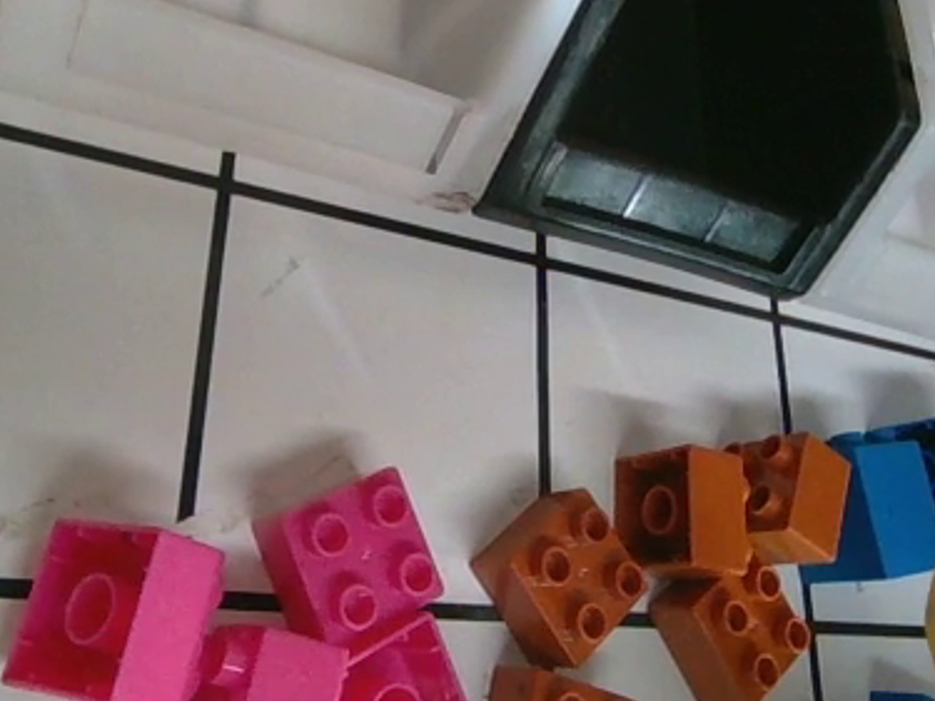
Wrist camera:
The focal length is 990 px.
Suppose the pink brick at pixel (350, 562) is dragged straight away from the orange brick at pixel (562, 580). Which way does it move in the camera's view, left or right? Left.
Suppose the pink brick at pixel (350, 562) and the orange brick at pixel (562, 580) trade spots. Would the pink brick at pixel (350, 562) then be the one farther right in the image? Yes.
